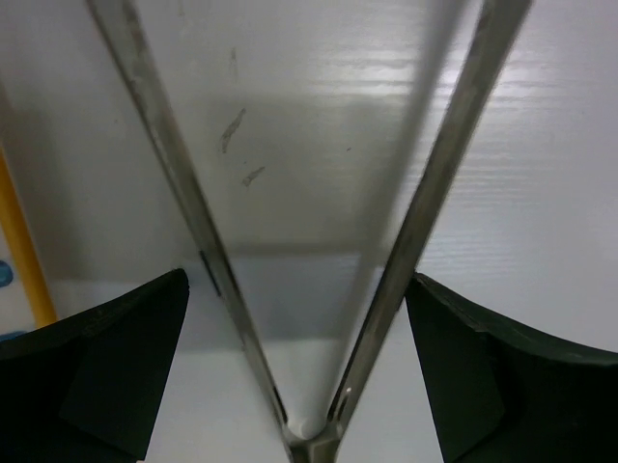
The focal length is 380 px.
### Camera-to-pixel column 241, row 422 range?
~7 inches

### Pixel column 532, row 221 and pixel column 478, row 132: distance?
~2 inches

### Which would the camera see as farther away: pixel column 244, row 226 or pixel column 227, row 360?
Pixel column 227, row 360

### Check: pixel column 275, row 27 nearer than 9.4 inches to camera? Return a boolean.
True

